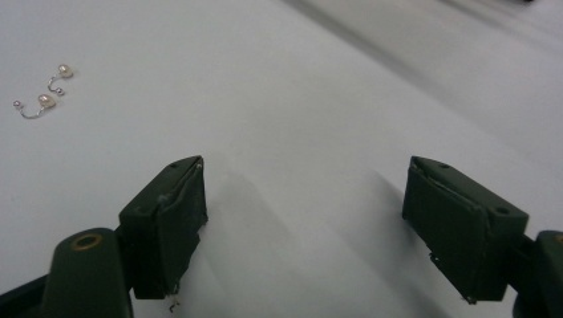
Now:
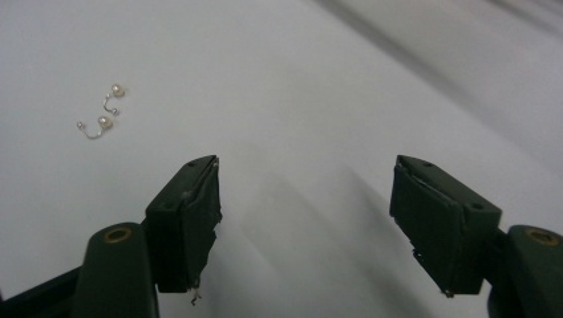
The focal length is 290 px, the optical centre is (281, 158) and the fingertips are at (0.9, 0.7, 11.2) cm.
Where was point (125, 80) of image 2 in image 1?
[75, 61]
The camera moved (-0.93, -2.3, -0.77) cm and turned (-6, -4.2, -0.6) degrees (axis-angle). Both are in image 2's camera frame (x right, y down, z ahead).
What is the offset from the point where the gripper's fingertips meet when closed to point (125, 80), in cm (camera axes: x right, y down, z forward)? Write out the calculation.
Same point in image 1: (75, 61)
Lens distortion: small
Corrected for the turn = (75, 61) rotated by (6, 4.2, 0.6) degrees = (99, 29)
Disparity in y = 29 − 80 = -51 px
Pixels from centre = 29 − 158 = -129 px
Depth = (focal length × move down − pixels from centre × move ahead) ÷ disparity = (290 × (-2.3) − (-129) × (-0.77)) ÷ (-51) = (-667 − 99.33) ÷ (-51) = -766.33 ÷ (-51) = 15.0 cm
Right of the camera = (x − centre x) × depth ÷ focal length = (125 − 281) × 15.0 ÷ 290 = -8.1 cm
Down from the camera = (y − centre y) × depth ÷ focal length = (80 − 158) × 15.0 ÷ 290 = -4.0 cm
From the fingertips = (right, down, depth) − fingertips = (-8.1, -4.0, 15.0) − (0.9, 0.7, 11.2) = (-9.0, -4.7, 3.8) cm
Is that point where the fingertips would close? no
